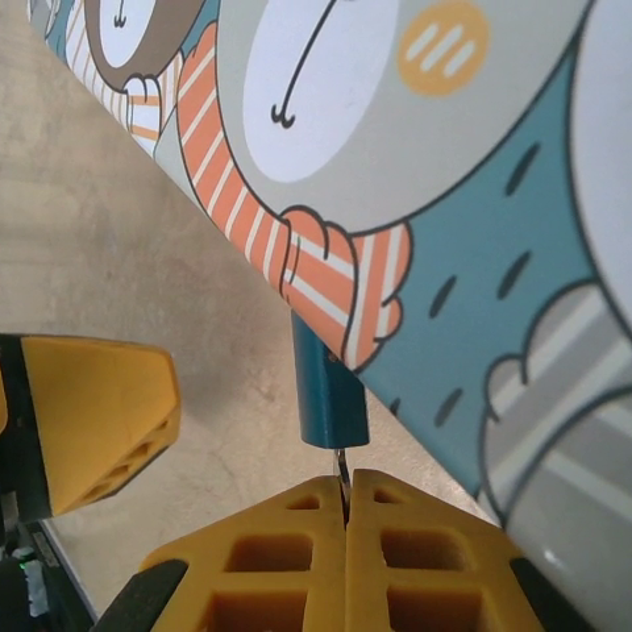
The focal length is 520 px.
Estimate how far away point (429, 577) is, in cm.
6.1
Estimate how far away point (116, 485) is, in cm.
16.9
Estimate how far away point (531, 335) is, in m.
0.05
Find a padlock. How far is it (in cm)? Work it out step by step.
Position in the image: (325, 393)
Opposite edges: (300, 418), (368, 413)
Size in the image = sqrt((368 - 300)**2 + (418 - 413)**2) = 68 px
True size ~ 1.1 cm
Distance = focal length * true size / size in the image = 520 * 1.1 / 68 = 8.4 cm
